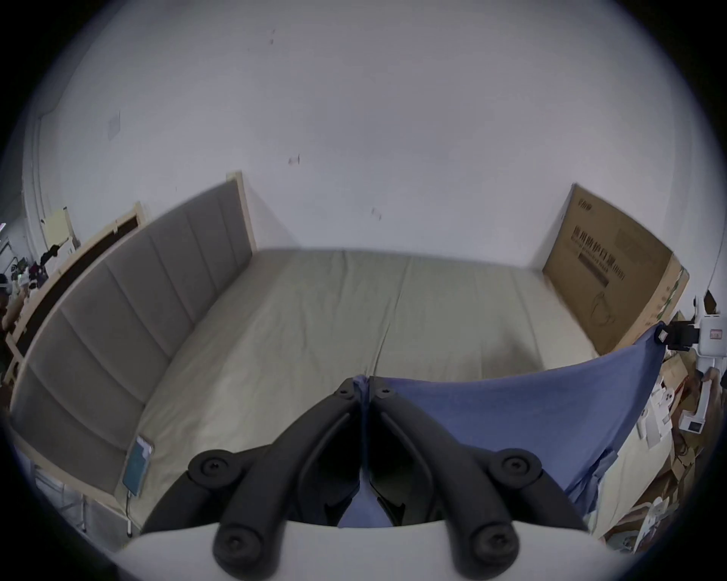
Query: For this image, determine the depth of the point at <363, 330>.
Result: 22.9 inches.
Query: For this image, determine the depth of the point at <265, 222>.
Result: 34.8 inches.
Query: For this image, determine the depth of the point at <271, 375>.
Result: 18.2 inches.
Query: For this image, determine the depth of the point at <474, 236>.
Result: 33.3 inches.
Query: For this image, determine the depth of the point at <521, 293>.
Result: 28.5 inches.
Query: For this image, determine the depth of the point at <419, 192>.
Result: 30.1 inches.
